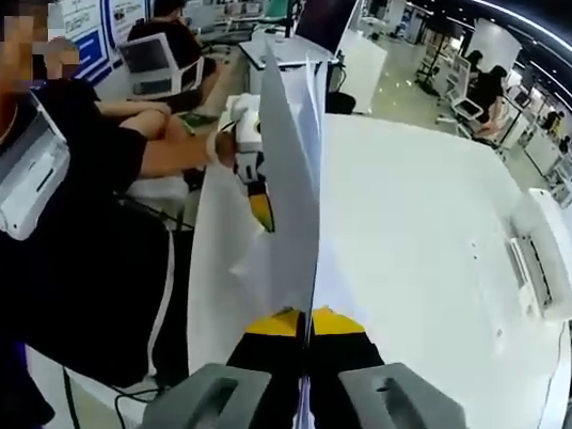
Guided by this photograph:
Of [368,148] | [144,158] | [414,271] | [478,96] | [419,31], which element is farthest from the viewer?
[419,31]

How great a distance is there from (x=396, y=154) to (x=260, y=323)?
0.600 metres

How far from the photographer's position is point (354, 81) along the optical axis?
1.809 m

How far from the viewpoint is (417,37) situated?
11.848 ft

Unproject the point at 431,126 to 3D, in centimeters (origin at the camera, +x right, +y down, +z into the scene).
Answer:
(190.9, -116.9, 235.6)

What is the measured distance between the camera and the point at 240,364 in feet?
0.216

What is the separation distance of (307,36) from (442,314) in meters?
0.949

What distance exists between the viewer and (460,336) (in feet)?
0.923

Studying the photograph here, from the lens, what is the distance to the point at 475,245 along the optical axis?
39.9cm

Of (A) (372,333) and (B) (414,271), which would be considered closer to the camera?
(A) (372,333)

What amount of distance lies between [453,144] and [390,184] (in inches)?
17.96

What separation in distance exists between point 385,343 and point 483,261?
0.339 metres

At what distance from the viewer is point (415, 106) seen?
8.686ft

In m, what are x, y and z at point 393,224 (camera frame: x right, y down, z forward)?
(0.216, 0.022, 0.418)

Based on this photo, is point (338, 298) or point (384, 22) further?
point (384, 22)

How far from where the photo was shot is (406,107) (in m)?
2.559

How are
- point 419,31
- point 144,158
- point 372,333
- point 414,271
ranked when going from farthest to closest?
point 419,31 → point 144,158 → point 414,271 → point 372,333

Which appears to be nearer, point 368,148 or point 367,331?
point 367,331

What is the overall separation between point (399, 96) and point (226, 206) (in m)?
3.442

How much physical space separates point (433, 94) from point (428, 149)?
394.6cm

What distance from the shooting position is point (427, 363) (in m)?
0.260

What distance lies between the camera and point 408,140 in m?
0.606

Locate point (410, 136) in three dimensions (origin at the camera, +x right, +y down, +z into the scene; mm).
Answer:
(404, -258, 624)
